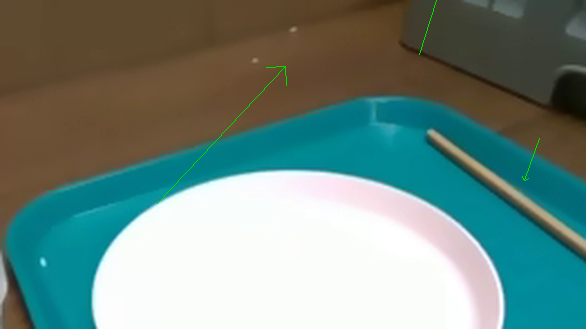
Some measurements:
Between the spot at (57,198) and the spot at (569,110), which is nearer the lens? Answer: The spot at (57,198).
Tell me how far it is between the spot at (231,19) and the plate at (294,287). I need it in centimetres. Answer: 36.1 centimetres.
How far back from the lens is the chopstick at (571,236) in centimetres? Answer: 40.3 centimetres.
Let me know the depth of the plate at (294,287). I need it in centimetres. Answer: 36.7 centimetres.
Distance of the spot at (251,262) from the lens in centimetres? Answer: 38.0 centimetres.
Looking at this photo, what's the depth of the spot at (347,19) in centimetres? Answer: 71.8 centimetres.
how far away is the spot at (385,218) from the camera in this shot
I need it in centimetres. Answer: 40.3 centimetres.
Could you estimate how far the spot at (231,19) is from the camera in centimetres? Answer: 66.6 centimetres.
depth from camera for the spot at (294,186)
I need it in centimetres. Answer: 41.9 centimetres.
